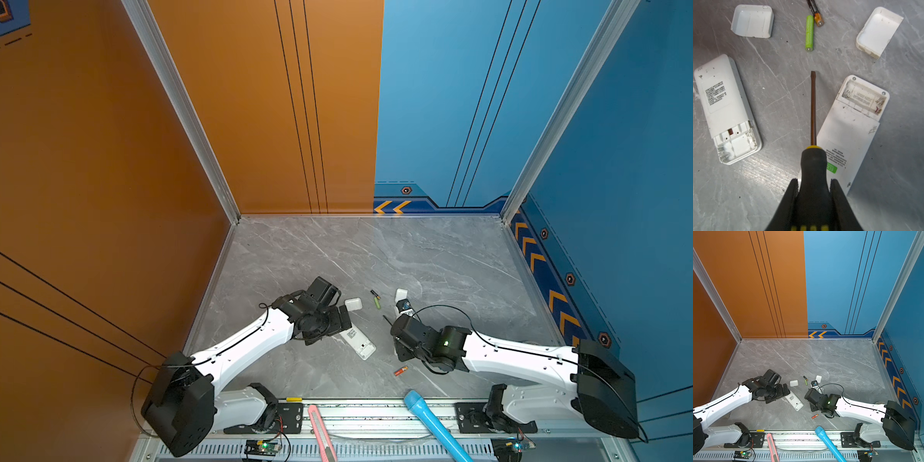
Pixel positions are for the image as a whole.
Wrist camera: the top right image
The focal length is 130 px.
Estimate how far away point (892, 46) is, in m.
0.166
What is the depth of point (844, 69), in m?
0.169
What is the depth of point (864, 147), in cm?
13.9
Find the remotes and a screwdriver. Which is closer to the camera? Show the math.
Remotes: at (723, 104), depth ≈ 16.0 cm
Screwdriver: at (813, 112), depth ≈ 12.7 cm
Compare the depths: 12.7 < 16.0
Closer: screwdriver
